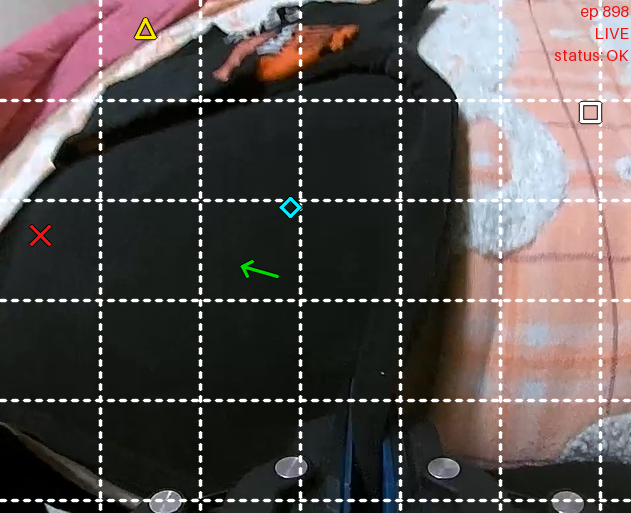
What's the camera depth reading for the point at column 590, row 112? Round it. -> 16cm
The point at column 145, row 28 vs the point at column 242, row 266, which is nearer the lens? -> the point at column 242, row 266
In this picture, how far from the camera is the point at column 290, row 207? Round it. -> 18cm
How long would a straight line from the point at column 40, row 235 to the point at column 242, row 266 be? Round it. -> 22cm
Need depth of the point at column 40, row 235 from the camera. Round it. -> 27cm
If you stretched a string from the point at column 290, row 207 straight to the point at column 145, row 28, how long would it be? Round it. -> 100cm
